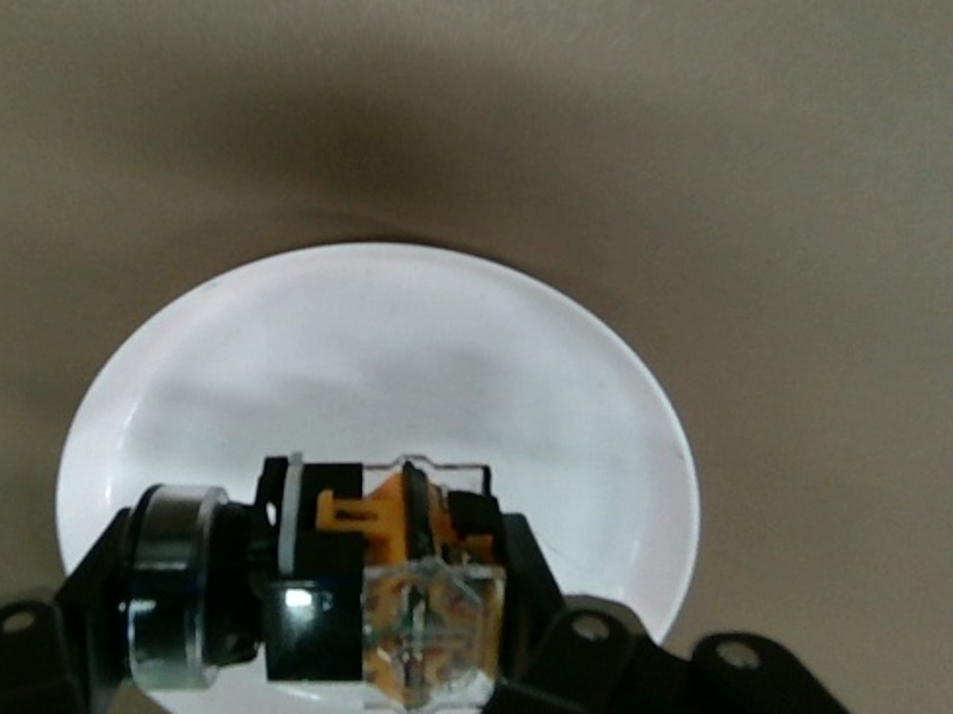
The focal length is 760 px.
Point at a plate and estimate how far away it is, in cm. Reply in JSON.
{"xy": [349, 353], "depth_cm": 22.0}
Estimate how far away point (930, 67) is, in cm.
19.2
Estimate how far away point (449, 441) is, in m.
0.229
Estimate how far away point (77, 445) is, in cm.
21.4
